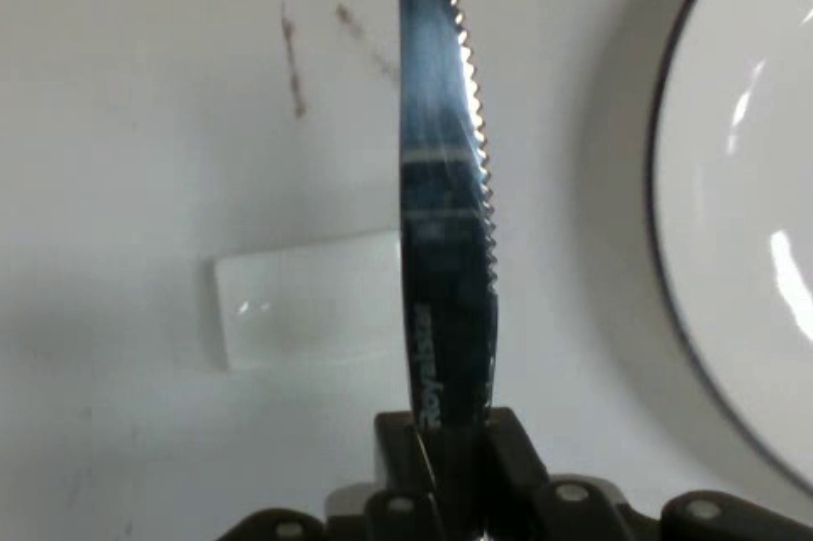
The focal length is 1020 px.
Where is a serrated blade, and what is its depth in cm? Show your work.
Location: (448, 301)
Endpoints: (402, 194), (490, 190)
Span in the image = √((490 − 402)² + (194 − 190)²) = 88 px
Actual span ≈ 1.4 cm
Depth = focal length × actual span ÷ span in the image = 1020 × 1.4 ÷ 88 = 16.2 cm
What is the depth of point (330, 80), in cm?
28.0
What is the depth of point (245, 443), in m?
0.289
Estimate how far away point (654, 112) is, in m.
0.239
